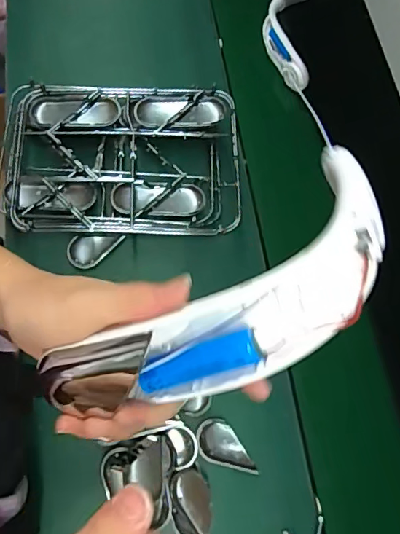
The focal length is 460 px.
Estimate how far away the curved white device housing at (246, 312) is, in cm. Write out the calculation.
Edge pixels: (61, 410), (370, 184)
Real size ≈ 20.6 cm
Size in the image = √((370 - 61)² + (410 - 184)²) = 383 px
Distance from the camera = focal length × real size / size in the image = 460 × 20.6 / 383 = 24.7 cm
